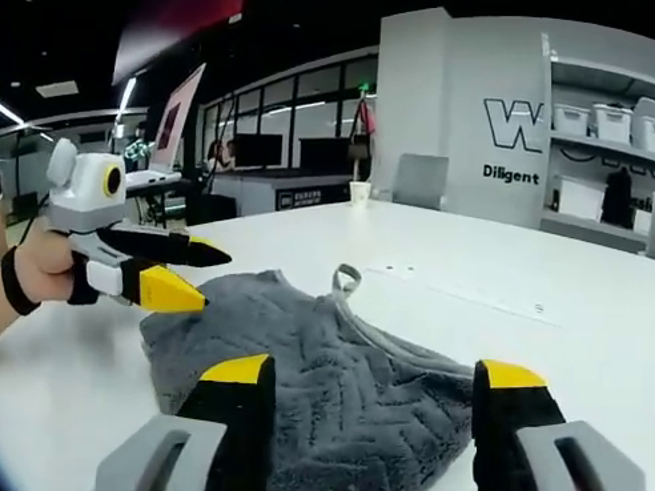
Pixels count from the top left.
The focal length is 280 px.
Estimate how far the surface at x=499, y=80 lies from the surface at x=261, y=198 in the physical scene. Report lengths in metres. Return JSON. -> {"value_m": 2.39}
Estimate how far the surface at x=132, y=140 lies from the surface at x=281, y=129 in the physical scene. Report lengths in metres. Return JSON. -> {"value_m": 3.21}
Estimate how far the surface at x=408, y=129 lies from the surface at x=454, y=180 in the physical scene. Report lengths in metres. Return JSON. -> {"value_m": 0.65}
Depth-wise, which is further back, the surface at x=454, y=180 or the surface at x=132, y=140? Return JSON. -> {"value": "surface at x=132, y=140"}
